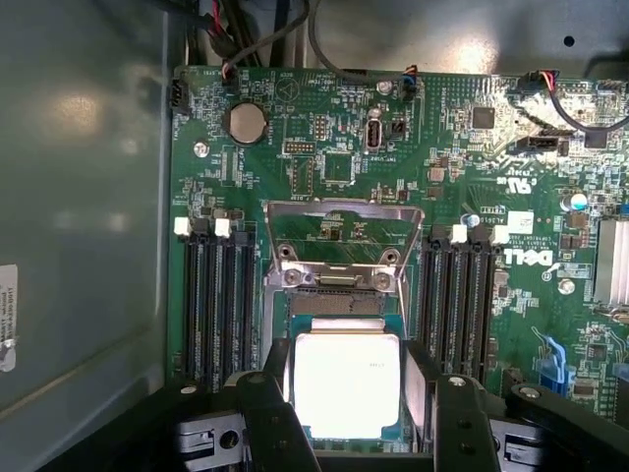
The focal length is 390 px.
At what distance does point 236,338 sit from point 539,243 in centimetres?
16.7

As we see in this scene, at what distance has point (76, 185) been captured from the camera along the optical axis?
133mm

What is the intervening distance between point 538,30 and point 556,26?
0.010 metres

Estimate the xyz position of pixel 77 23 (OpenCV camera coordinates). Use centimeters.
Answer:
(-7.9, -7.3, 12.8)

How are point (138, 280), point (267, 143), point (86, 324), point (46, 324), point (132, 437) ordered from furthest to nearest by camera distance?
point (267, 143) > point (138, 280) > point (86, 324) > point (46, 324) > point (132, 437)

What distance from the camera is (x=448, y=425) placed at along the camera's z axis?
8.2cm

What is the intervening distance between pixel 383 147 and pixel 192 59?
4.51 inches

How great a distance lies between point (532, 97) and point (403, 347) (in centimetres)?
14.7

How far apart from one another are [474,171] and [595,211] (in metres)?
0.066

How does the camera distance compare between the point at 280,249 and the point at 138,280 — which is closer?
the point at 138,280

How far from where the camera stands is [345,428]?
0.135m

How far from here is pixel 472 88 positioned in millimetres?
196

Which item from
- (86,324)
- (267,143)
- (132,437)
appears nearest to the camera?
(132,437)

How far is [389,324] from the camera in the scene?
14.9 centimetres

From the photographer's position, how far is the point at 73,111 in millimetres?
129

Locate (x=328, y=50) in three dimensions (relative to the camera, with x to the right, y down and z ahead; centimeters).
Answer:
(0.8, -10.4, 21.1)

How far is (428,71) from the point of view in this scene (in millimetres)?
209

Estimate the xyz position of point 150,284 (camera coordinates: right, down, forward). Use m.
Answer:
(-0.082, 0.022, 0.195)

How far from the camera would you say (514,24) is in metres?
0.206

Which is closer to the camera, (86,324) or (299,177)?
(86,324)

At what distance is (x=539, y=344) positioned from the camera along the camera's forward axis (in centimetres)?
20.3

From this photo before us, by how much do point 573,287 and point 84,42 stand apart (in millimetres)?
243

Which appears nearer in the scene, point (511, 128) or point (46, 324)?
point (46, 324)
